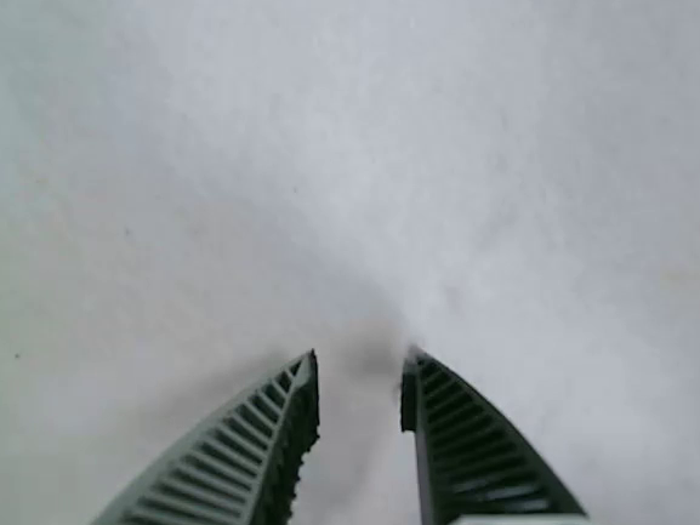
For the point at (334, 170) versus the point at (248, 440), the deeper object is the point at (334, 170).
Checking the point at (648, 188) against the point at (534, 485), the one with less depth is the point at (534, 485).
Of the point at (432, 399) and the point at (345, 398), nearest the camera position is the point at (432, 399).
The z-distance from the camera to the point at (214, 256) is 0.143 meters.
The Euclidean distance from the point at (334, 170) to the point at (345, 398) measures 0.061 meters.
